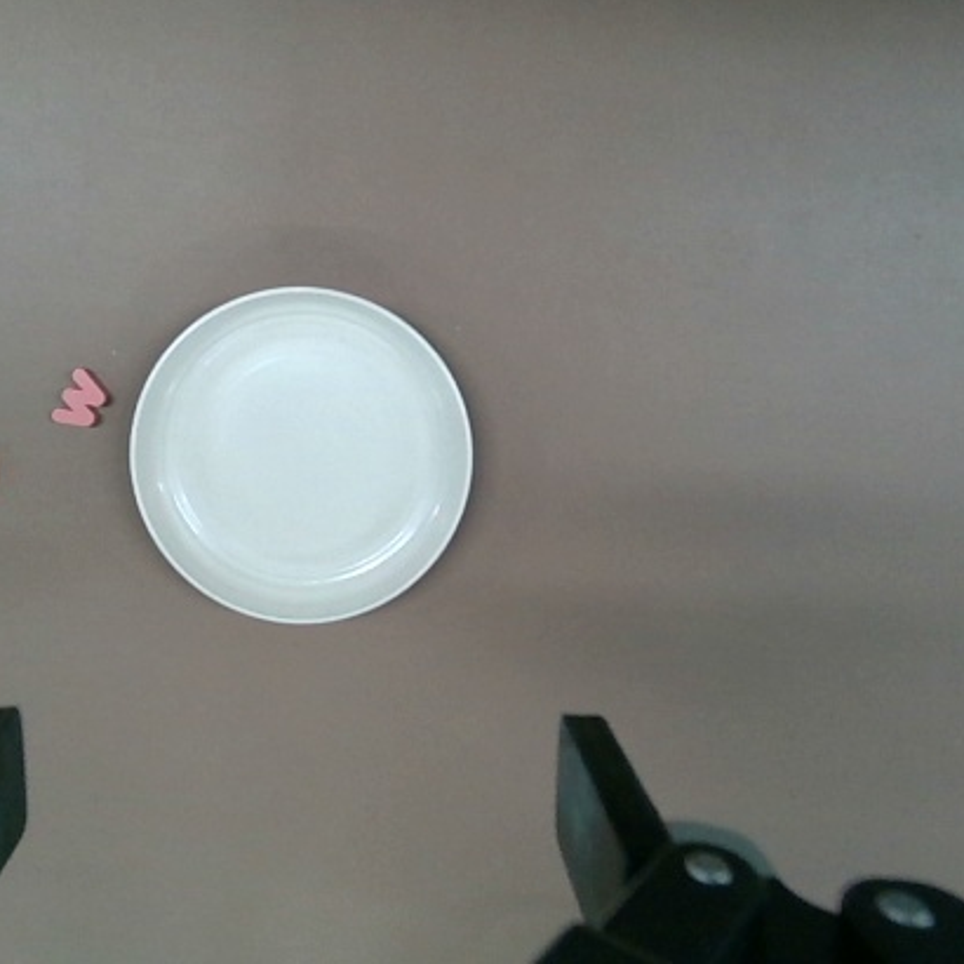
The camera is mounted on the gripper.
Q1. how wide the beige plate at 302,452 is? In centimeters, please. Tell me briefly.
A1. The width across the beige plate at 302,452 works out to 20.3 centimeters.

